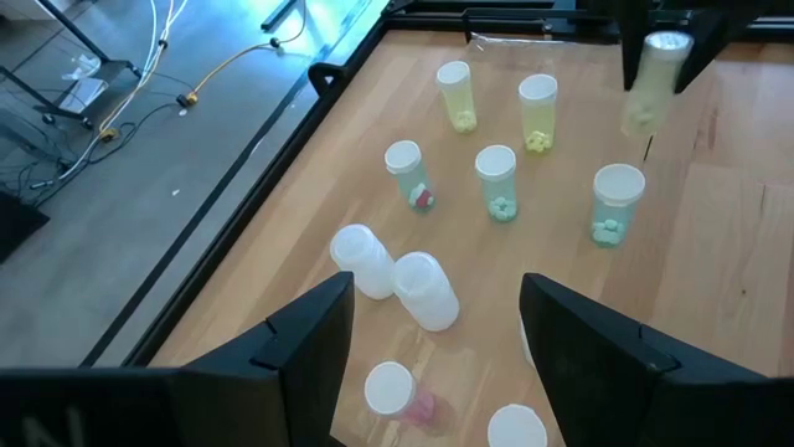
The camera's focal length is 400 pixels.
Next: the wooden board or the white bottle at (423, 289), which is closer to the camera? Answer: the white bottle
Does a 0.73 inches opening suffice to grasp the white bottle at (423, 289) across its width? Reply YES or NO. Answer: NO
